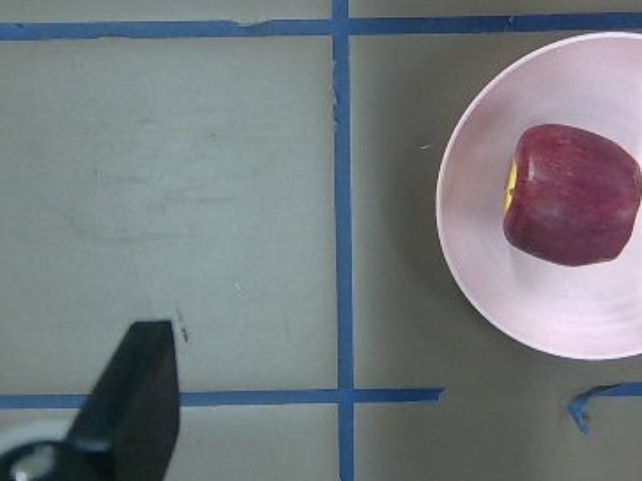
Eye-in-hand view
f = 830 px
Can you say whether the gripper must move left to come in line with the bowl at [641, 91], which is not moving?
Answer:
no
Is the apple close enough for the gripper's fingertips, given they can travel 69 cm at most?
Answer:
yes
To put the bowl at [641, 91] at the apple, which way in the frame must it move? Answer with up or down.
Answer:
down
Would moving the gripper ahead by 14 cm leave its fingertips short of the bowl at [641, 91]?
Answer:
yes
